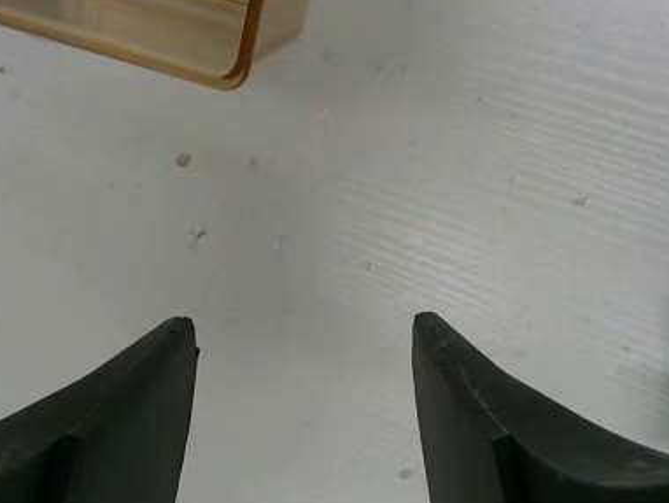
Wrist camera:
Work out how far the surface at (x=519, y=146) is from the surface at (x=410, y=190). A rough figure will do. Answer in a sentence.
The vector from the surface at (x=519, y=146) to the surface at (x=410, y=190) has a length of 4 cm.

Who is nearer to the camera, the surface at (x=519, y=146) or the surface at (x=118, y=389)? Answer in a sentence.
Between the surface at (x=519, y=146) and the surface at (x=118, y=389), the one closer to the camera is the surface at (x=118, y=389).

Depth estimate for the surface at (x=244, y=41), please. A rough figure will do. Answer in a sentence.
Looking through the camera, the surface at (x=244, y=41) is about 15 cm away.

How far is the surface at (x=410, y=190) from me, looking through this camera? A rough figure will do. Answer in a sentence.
The surface at (x=410, y=190) lies at roughly 22 cm from the camera.

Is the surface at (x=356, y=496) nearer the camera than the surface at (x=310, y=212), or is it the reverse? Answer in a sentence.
Weighing the surface at (x=356, y=496) against the surface at (x=310, y=212) for camera distance, the nearer is the surface at (x=310, y=212).

